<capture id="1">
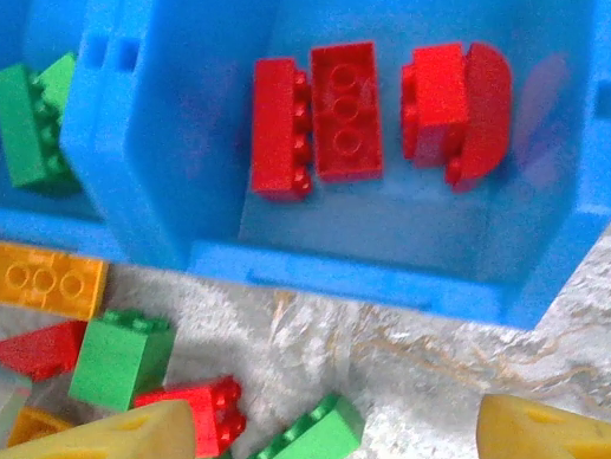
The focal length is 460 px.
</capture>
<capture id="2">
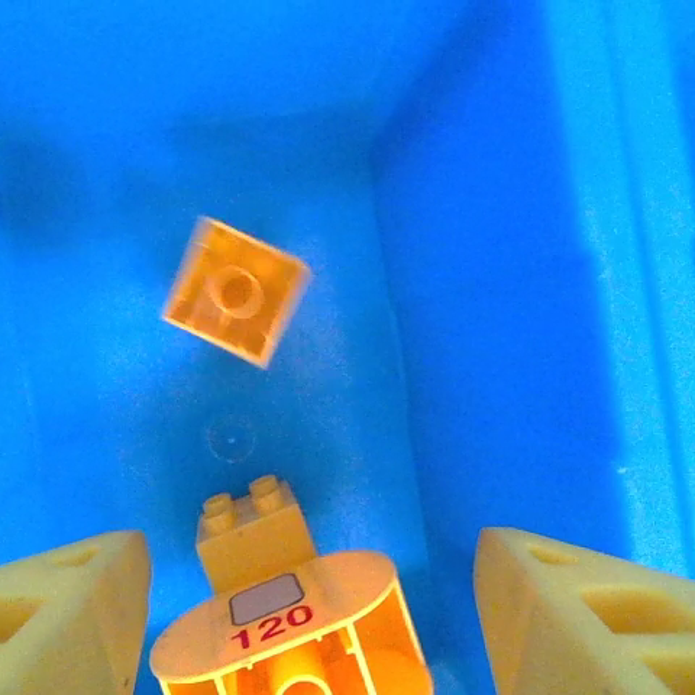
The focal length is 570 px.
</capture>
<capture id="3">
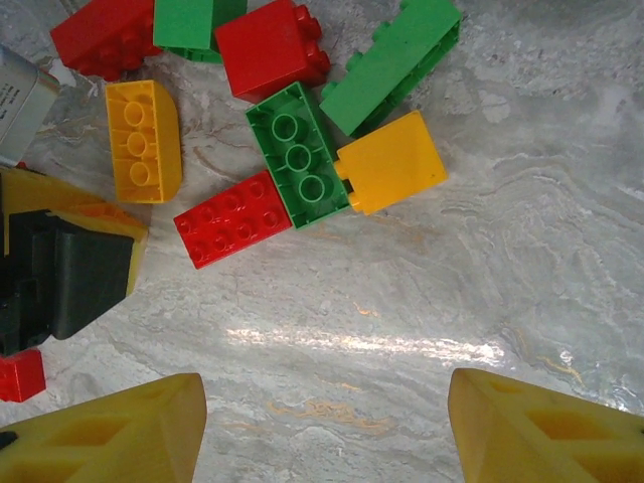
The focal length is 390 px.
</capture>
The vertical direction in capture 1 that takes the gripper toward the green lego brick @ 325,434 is down.
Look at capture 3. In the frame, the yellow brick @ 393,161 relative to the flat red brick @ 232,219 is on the right.
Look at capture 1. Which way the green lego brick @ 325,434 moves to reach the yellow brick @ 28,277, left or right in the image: left.
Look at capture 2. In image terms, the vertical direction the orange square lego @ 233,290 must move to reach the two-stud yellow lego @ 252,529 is down.
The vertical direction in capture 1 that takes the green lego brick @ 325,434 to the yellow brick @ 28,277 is up.
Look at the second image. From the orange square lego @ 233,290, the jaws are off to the right as seen in the photo.
